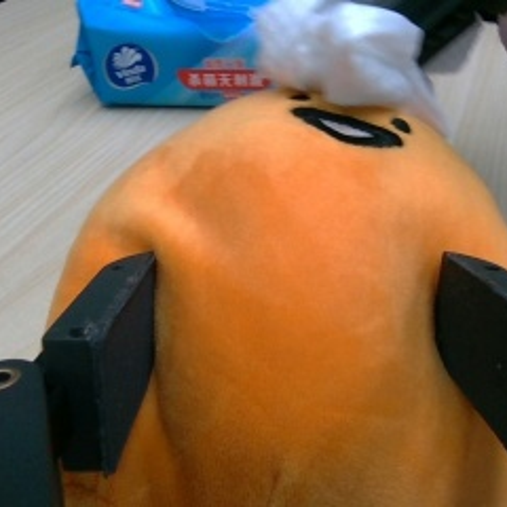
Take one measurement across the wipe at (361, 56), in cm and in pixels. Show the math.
Physical size: about 4.4 cm
Edges: (257, 28), (424, 73)
Size in pixels = sqrt((424 - 257)^2 + (73 - 28)^2) = 173 px
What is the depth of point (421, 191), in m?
0.094
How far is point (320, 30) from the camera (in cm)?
10.8
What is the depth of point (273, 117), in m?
0.109
